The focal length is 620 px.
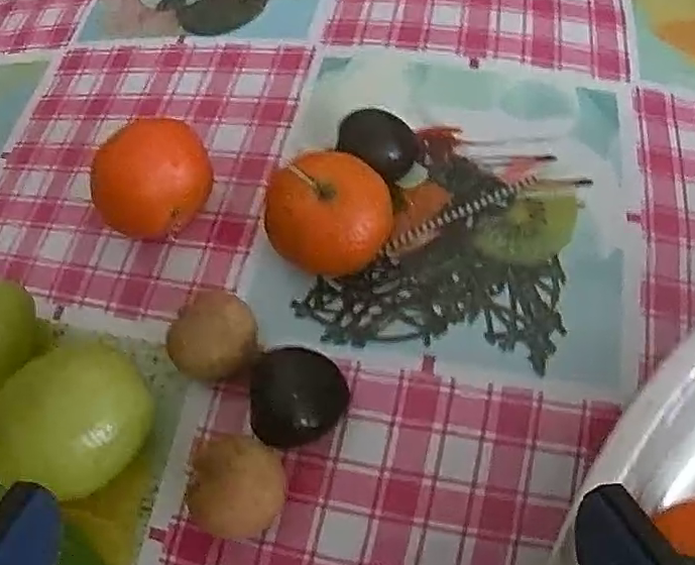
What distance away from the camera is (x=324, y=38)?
0.237 meters

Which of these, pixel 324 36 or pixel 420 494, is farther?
pixel 324 36

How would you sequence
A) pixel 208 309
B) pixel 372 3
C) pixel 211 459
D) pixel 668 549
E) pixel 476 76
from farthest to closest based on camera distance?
pixel 372 3
pixel 476 76
pixel 208 309
pixel 211 459
pixel 668 549

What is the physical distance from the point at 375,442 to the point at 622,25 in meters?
0.195

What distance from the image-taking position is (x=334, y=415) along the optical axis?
6.18 inches

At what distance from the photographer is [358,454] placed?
0.164 m

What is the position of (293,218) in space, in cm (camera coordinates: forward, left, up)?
(17.0, 1.5, 1.8)

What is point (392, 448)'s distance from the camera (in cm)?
16.4

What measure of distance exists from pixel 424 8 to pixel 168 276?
0.492 feet

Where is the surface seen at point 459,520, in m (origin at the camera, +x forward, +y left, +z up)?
(0.153, -0.030, -0.062)

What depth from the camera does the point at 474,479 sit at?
15.7 centimetres

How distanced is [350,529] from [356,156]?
11.1 centimetres

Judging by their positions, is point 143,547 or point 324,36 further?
point 324,36

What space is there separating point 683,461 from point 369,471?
0.284 ft

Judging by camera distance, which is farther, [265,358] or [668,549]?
[265,358]

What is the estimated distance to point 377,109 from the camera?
0.197m

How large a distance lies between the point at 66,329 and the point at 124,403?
57 mm

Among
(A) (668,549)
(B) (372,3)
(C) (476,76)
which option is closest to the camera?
(A) (668,549)

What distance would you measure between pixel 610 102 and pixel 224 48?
0.510ft

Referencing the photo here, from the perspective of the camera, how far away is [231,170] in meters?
0.213

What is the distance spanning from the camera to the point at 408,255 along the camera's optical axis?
19.1 centimetres

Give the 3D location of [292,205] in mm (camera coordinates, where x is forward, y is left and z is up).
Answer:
(170, 15, 21)

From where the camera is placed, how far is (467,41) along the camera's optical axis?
22.8cm
